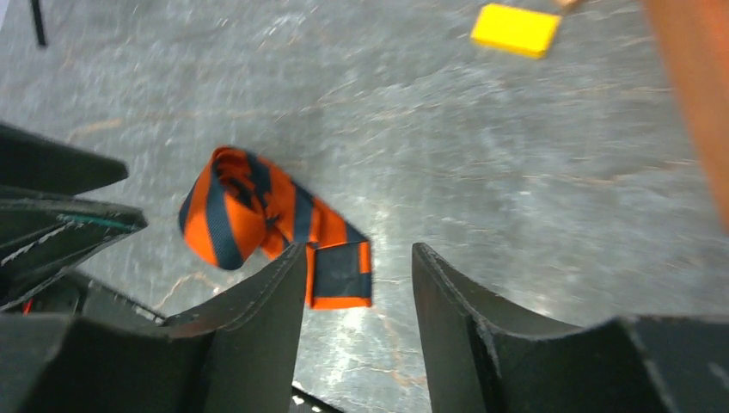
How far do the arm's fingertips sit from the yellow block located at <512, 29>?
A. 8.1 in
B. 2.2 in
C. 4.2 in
A
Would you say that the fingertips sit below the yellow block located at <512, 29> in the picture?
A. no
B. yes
B
